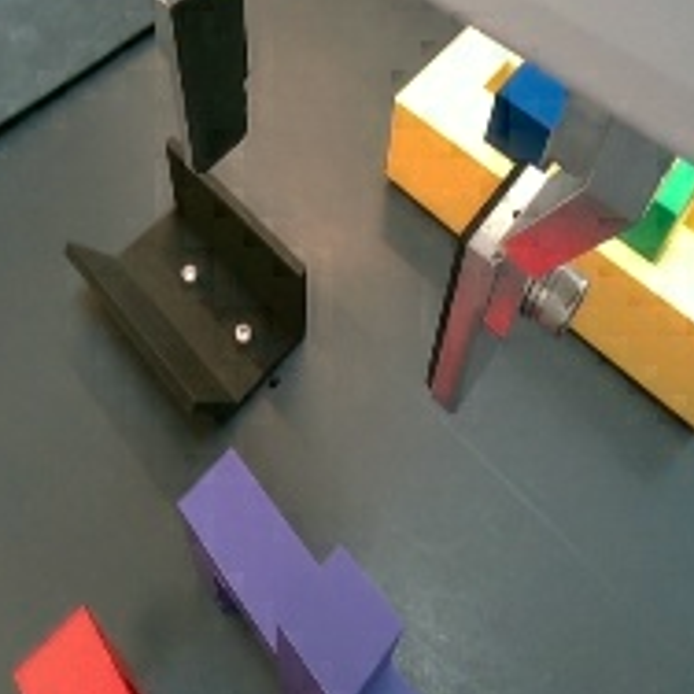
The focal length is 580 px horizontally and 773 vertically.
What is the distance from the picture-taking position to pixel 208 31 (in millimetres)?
133

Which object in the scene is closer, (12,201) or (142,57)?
(12,201)

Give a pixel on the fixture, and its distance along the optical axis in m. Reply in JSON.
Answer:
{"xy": [193, 304], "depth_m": 0.355}

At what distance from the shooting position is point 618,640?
11.50 inches

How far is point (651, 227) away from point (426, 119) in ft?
0.450

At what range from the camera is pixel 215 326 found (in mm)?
348

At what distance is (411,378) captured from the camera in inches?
13.84

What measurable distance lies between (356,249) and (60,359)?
0.648ft

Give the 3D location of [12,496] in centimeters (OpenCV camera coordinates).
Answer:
(-18.3, 6.1, 29.7)

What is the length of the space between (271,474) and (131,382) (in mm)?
97

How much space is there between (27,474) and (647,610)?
1.087 ft

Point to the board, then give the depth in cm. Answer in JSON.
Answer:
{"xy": [666, 323], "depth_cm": 32.4}

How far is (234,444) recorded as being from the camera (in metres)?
0.322

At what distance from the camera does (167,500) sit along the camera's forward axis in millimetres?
304

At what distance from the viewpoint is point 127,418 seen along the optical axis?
0.324 m

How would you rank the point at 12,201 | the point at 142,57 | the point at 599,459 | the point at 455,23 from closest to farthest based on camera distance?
1. the point at 599,459
2. the point at 12,201
3. the point at 142,57
4. the point at 455,23

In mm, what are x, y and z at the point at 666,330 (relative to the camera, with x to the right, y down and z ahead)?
(171, -7, 326)

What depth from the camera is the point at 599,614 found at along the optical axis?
0.297m

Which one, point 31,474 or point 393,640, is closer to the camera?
point 393,640
